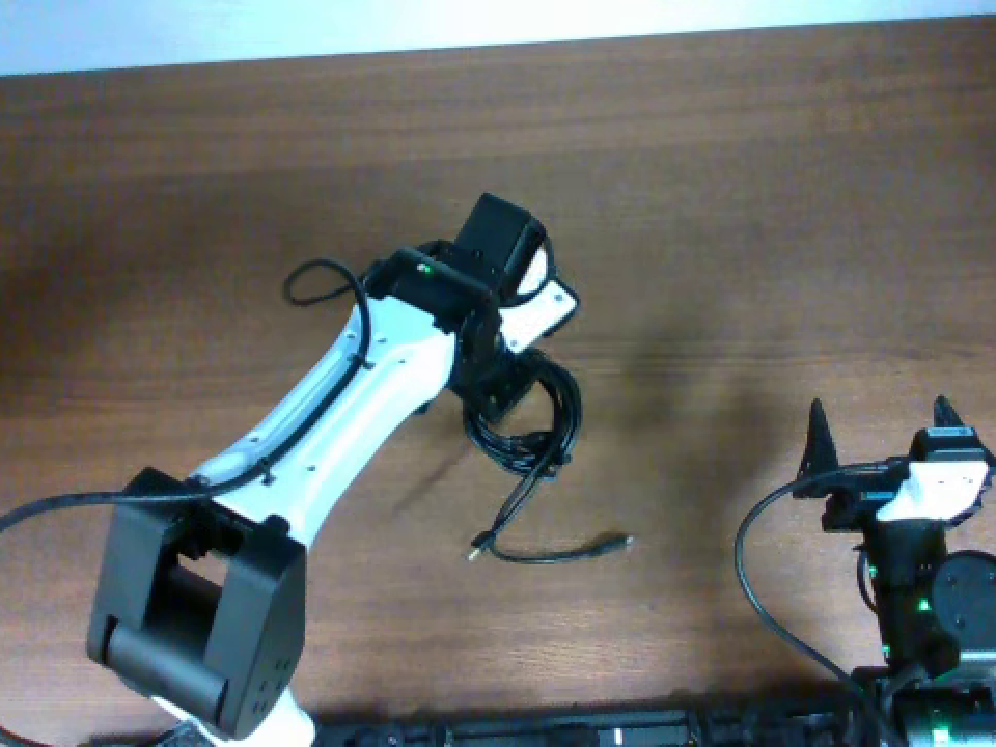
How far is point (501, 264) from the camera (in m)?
0.660
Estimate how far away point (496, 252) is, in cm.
65.3
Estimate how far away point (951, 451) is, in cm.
76.0
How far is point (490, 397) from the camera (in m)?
0.761
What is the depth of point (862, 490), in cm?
69.8
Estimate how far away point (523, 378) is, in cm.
76.0
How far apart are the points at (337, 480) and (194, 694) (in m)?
0.124
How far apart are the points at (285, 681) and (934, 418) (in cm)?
54.5
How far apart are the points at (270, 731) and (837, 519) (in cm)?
43.5
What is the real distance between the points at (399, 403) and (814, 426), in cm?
37.5
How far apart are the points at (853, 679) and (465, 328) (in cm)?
42.3
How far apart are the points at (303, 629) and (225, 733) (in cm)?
6.1
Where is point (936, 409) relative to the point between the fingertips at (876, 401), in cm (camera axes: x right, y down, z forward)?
4.7, 0.7, -0.4
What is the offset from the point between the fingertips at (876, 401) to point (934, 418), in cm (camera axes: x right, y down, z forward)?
4.7, 1.3, 0.0
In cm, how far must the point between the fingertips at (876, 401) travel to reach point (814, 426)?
5.5
